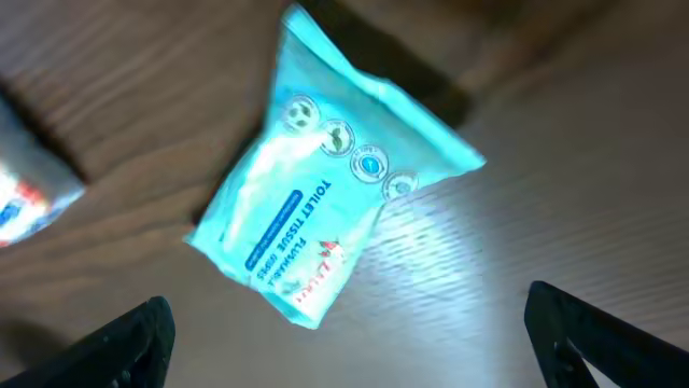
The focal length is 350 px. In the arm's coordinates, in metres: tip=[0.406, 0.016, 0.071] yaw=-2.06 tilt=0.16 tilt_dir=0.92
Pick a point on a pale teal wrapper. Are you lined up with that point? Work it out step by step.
Pale teal wrapper: at (322, 210)
Spot straight below the gripper: (362, 223)
Error right in the picture ≈ -0.017 m
Error up in the picture ≈ 0.006 m
Picture right, in the arm's axes = (cos(yaw), sin(yaw)) = (cos(-2.06), sin(-2.06)) = (-0.470, -0.883)
Picture up, in the arm's axes = (-sin(yaw), cos(yaw)) = (0.883, -0.470)
Move = error right × picture right + error up × picture up = -0.017 × (-0.470, -0.883) + 0.006 × (0.883, -0.470) = (0.013, 0.012) m
New position = tip + move = (0.406, 0.016) + (0.013, 0.012) = (0.419, 0.028) m
Distance to move = √(0.013² + 0.012²) = 0.018 m
Lined up (within 0.02 m)? 0.018 < 0.02, so yes
